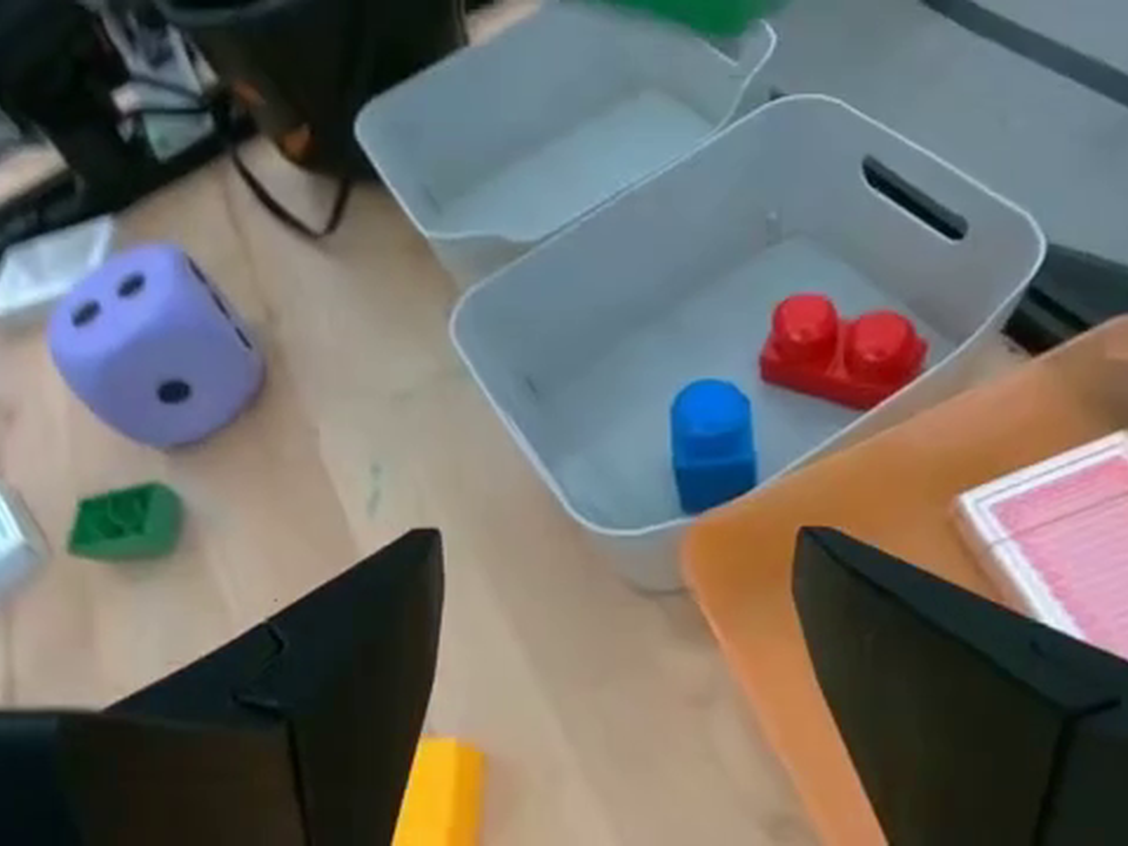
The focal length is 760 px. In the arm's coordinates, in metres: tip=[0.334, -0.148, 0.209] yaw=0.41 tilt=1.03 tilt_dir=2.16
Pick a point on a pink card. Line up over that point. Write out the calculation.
Pink card: at (1117, 558)
Going straight down, the gripper lands at: (735, 819)
Gap right in the image: about 0.140 m
Gap up in the image: about 0.070 m
Image right, in the arm's axes = (cos(yaw), sin(yaw)) = (cos(0.41), sin(0.41)) = (0.917, 0.399)
Image up, in the arm's axes = (-sin(yaw), cos(yaw)) = (-0.399, 0.917)
Move = gap right * image right + gap up * image up = 0.140 * (0.917, 0.399) + 0.070 * (-0.399, 0.917) = (0.100, 0.120) m
New position = tip + move = (0.334, -0.148) + (0.100, 0.120) = (0.434, -0.028) m
Length of the move = sqrt(0.100^2 + 0.120^2) = 0.156 m
Lined up already (within 0.02 m)? 0.156 >= 0.02, so no
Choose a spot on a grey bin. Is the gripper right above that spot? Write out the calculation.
Grey bin: at (694, 318)
Going straight down, the gripper lands at: (735, 819)
Gap right in the image: about 0.013 m, ignoring height (the point only appears left of the landing spot because of the viewpoint)
Gap up in the image: about 0.223 m
Image right, in the arm's axes = (cos(yaw), sin(yaw)) = (cos(0.41), sin(0.41)) = (0.917, 0.399)
Image up, in the arm's axes = (-sin(yaw), cos(yaw)) = (-0.399, 0.917)
Move = gap right * image right + gap up * image up = 0.013 * (0.917, 0.399) + 0.223 * (-0.399, 0.917) = (-0.077, 0.210) m
New position = tip + move = (0.334, -0.148) + (-0.077, 0.210) = (0.257, 0.062) m
Length of the move = sqrt((-0.077)^2 + 0.210^2) = 0.224 m
Lined up (within 0.02 m)? 0.224 >= 0.02, so no
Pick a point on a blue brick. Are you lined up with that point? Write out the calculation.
Blue brick: at (713, 442)
Going straight down, the gripper lands at: (735, 819)
Gap right in the image: about 0.013 m, ignoring height (the point only appears left of the landing spot because of the viewpoint)
Gap up in the image: about 0.118 m
Image right, in the arm's axes = (cos(yaw), sin(yaw)) = (cos(0.41), sin(0.41)) = (0.917, 0.399)
Image up, in the arm's axes = (-sin(yaw), cos(yaw)) = (-0.399, 0.917)
Move = gap right * image right + gap up * image up = 0.013 * (0.917, 0.399) + 0.118 * (-0.399, 0.917) = (-0.035, 0.113) m
New position = tip + move = (0.334, -0.148) + (-0.035, 0.113) = (0.299, -0.035) m
Length of the move = sqrt((-0.035)^2 + 0.113^2) = 0.118 m
Lined up (within 0.02 m)? 0.118 >= 0.02, so no
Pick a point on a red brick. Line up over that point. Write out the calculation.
Red brick: at (840, 346)
Going straight down, the gripper lands at: (735, 819)
Gap right in the image: about 0.071 m
Gap up in the image: about 0.174 m
Image right, in the arm's axes = (cos(yaw), sin(yaw)) = (cos(0.41), sin(0.41)) = (0.917, 0.399)
Image up, in the arm's axes = (-sin(yaw), cos(yaw)) = (-0.399, 0.917)
Move = gap right * image right + gap up * image up = 0.071 * (0.917, 0.399) + 0.174 * (-0.399, 0.917) = (-0.004, 0.188) m
New position = tip + move = (0.334, -0.148) + (-0.004, 0.188) = (0.330, 0.040) m
Length of the move = sqrt((-0.004)^2 + 0.188^2) = 0.188 m
Lined up already (within 0.02 m)? 0.188 >= 0.02, so no
